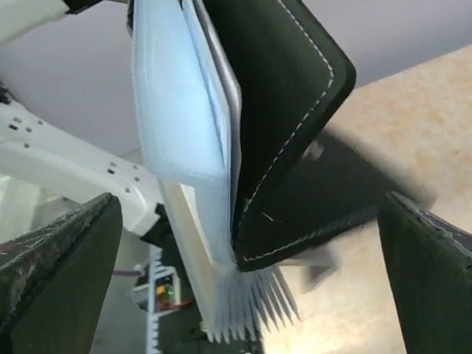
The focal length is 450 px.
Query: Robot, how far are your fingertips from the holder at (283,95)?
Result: 0.048 meters
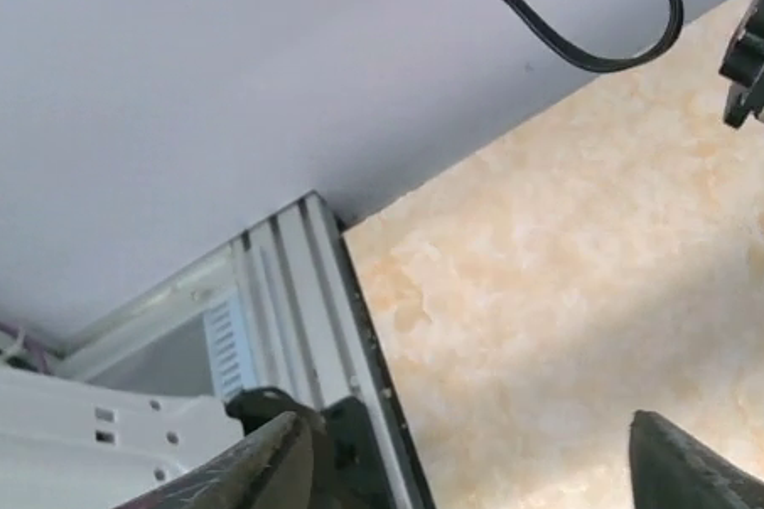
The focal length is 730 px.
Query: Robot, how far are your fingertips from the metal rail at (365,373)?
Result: 0.389 meters
